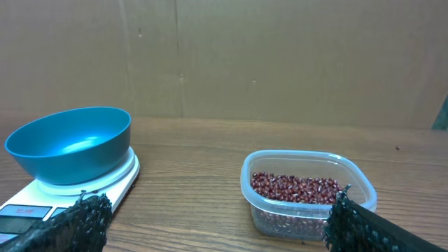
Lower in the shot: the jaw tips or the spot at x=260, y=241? In the shot, the spot at x=260, y=241 appears lower than the jaw tips.
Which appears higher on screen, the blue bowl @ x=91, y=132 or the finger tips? The blue bowl @ x=91, y=132 is higher in the image.
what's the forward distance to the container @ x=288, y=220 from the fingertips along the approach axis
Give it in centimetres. I'd say 12.1 centimetres.
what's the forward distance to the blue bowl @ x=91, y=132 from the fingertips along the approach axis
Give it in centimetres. I'd say 30.7 centimetres.
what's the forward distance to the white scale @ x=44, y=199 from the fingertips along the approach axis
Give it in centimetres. I'd say 17.4 centimetres.
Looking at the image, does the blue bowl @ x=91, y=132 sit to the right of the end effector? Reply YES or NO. NO
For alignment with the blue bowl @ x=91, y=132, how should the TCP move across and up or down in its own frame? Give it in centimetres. Go 24.8 centimetres left and 11.8 centimetres down.
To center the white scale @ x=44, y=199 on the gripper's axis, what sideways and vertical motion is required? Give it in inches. You'd move 10.0 inches left and 6.2 inches down.
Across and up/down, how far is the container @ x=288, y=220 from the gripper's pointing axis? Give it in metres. It's 0.076 metres right and 0.137 metres down in the gripper's frame.
